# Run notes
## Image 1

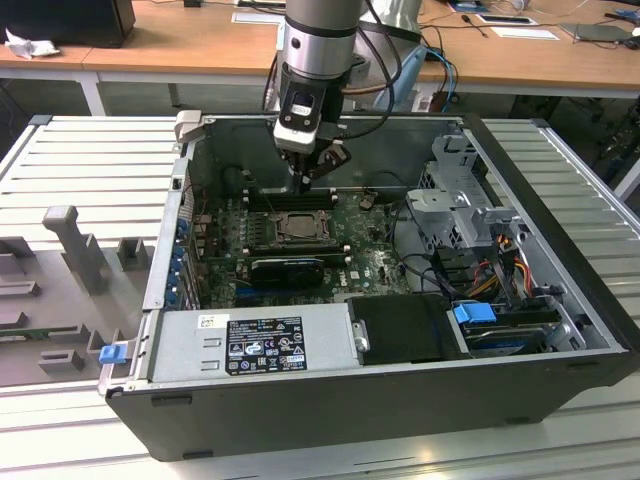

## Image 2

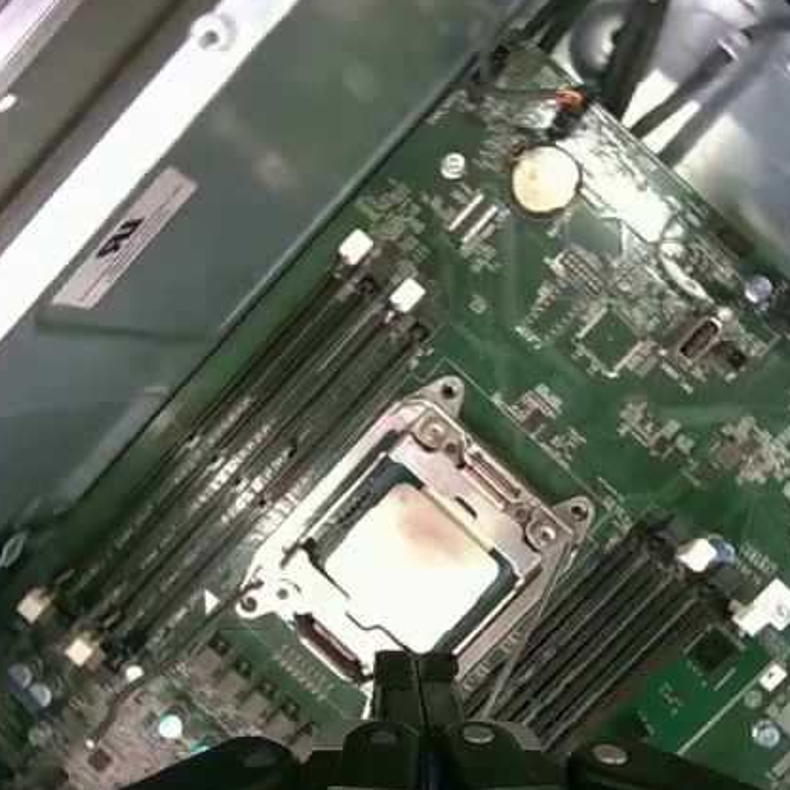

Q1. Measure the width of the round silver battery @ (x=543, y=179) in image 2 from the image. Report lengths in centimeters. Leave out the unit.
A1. 2.0

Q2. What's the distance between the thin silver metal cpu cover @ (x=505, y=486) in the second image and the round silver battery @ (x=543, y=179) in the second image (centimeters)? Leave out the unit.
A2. 9.3

